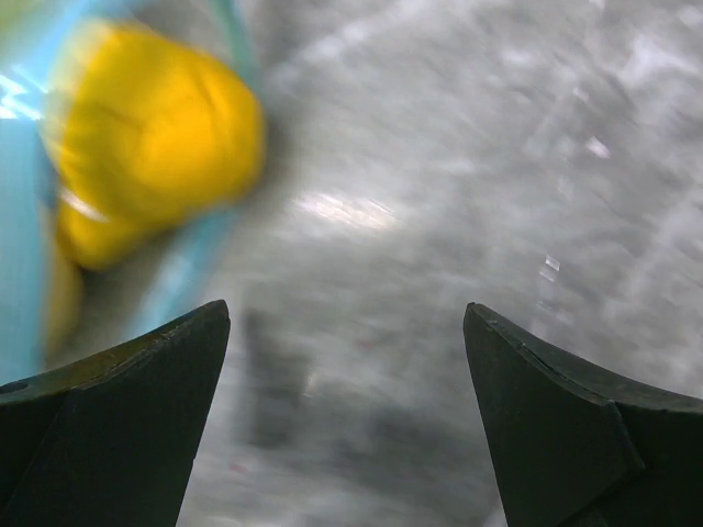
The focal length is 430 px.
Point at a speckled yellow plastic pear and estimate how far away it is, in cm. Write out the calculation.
Pixel: (152, 132)
Edges: (56, 165), (233, 74)
Apparent size = sqrt((233 - 56)^2 + (165 - 74)^2) = 199 px
Real size ≈ 5.9 cm
Distance from the camera = focal length * real size / apparent size = 430 * 5.9 / 199 = 12.7 cm
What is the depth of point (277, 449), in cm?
16.1
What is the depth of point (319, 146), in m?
0.17
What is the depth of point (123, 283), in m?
0.17
